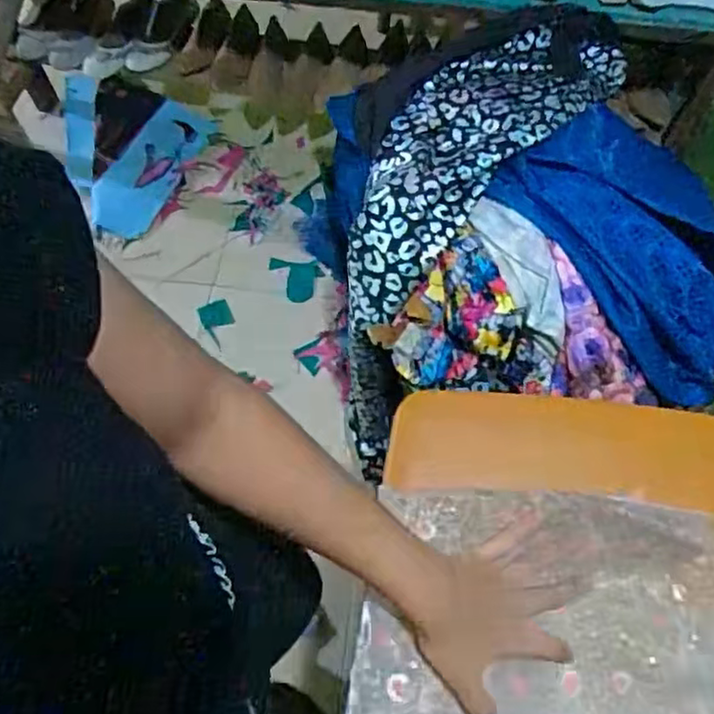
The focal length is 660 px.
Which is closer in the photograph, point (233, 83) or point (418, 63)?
point (418, 63)

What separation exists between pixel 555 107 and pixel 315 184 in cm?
83.5

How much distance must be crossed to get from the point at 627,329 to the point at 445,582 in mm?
502

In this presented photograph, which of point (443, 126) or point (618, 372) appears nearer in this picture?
point (618, 372)

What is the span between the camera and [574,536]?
549 millimetres

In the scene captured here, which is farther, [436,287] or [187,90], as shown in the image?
[187,90]

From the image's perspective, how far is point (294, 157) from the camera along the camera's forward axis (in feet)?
5.466

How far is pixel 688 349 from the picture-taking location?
829 mm

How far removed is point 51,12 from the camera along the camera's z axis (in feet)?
5.251

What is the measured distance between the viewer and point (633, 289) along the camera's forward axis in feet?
2.756

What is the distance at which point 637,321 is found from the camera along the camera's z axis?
2.737 ft

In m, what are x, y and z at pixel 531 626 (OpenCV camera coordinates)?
(0.135, 0.203, 0.534)

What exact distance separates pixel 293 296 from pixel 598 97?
792mm

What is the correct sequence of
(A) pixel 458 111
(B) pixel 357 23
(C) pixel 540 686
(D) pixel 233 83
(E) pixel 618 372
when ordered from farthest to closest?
(D) pixel 233 83
(B) pixel 357 23
(A) pixel 458 111
(E) pixel 618 372
(C) pixel 540 686

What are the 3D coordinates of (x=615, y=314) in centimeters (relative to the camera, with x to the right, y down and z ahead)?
(33.6, -5.8, 83.6)

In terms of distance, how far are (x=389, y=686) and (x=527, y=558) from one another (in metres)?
0.140

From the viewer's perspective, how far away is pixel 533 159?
878 mm

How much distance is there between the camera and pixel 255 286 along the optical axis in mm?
1590

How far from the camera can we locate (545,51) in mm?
1057

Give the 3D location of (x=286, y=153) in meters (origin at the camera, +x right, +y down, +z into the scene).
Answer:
(-0.185, -0.540, 1.679)

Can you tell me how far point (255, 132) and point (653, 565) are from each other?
4.825ft

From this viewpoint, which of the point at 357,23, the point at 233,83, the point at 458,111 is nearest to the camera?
the point at 458,111

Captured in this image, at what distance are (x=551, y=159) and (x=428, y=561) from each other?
2.038 feet
